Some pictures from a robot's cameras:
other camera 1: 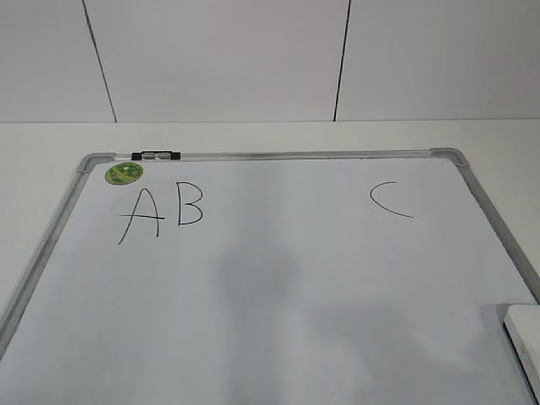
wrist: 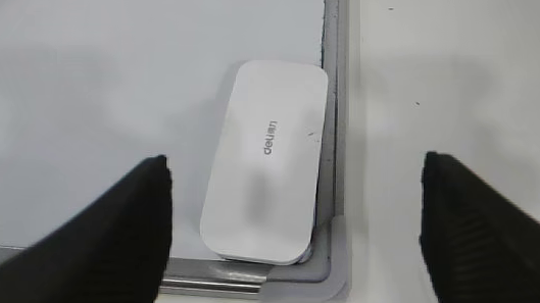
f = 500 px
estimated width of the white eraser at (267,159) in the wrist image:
0.064 m
